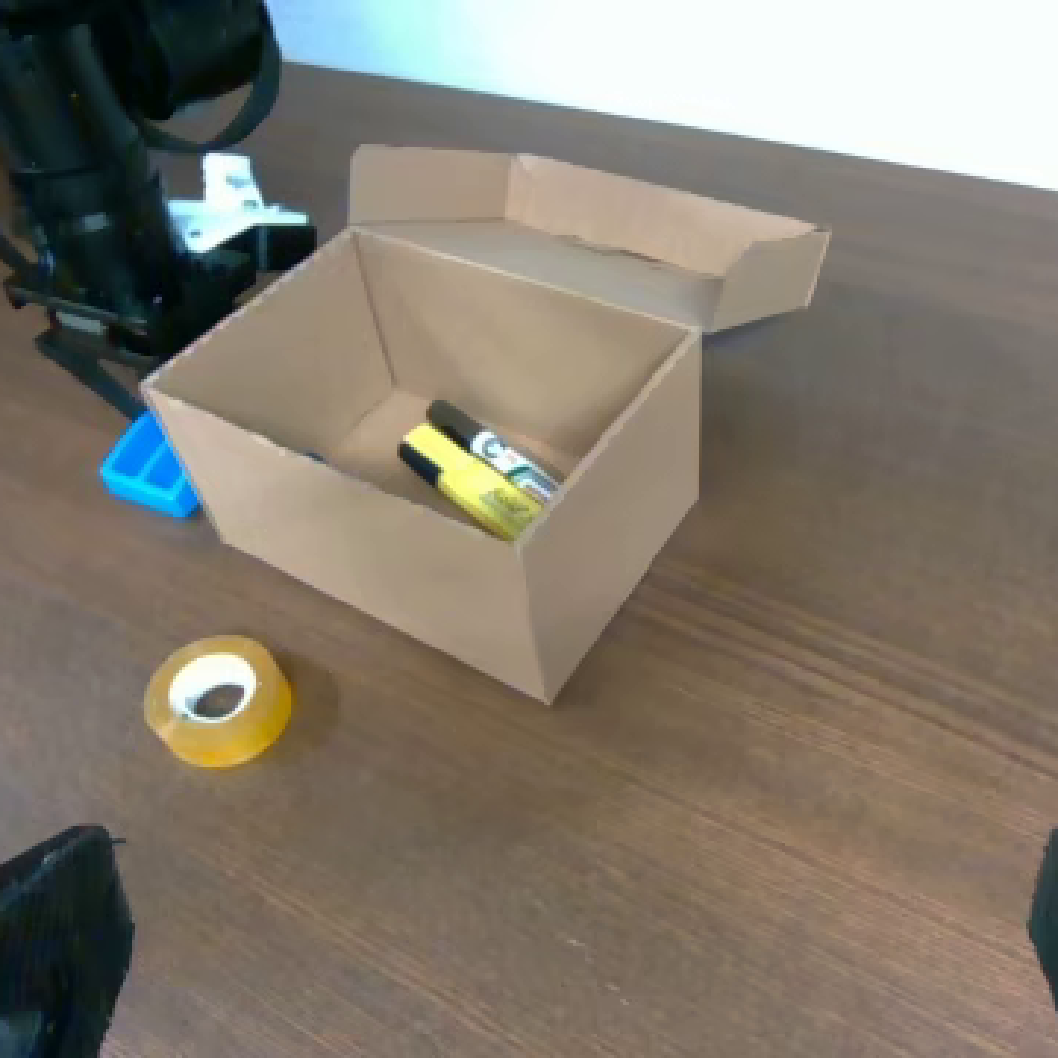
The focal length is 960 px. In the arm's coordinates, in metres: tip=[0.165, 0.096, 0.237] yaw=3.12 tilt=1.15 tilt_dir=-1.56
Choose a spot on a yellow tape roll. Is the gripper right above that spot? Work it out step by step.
Yellow tape roll: at (216, 662)
Going straight down, the gripper lands: below the image
Gap right in the image: about -0.178 m
Gap up in the image: about 0.185 m
Image right, in the arm's axes = (cos(yaw), sin(yaw)) = (cos(3.12), sin(3.12)) = (-1.000, 0.022)
Image up, in the arm's axes = (-sin(yaw), cos(yaw)) = (-0.022, -1.000)
Move = gap right * image right + gap up * image up = -0.178 * (-1.000, 0.022) + 0.185 * (-0.022, -1.000) = (0.174, -0.189) m
New position = tip + move = (0.165, 0.096) + (0.174, -0.189) = (0.339, -0.093) m
Distance to move = sqrt(0.174^2 + (-0.189)^2) = 0.257 m
Lined up (within 0.02 m)? 0.257 >= 0.02, so no
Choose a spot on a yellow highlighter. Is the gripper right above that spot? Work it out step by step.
Yellow highlighter: at (468, 483)
Going straight down, the gripper lands: below the image
Gap right in the image: about -0.079 m
Gap up in the image: about 0.286 m
Image right, in the arm's axes = (cos(yaw), sin(yaw)) = (cos(3.12), sin(3.12)) = (-1.000, 0.022)
Image up, in the arm's axes = (-sin(yaw), cos(yaw)) = (-0.022, -1.000)
Move = gap right * image right + gap up * image up = -0.079 * (-1.000, 0.022) + 0.286 * (-0.022, -1.000) = (0.073, -0.288) m
New position = tip + move = (0.165, 0.096) + (0.073, -0.288) = (0.238, -0.192) m
Distance to move = sqrt(0.073^2 + (-0.288)^2) = 0.297 m
Lined up (within 0.02 m)? 0.297 >= 0.02, so no
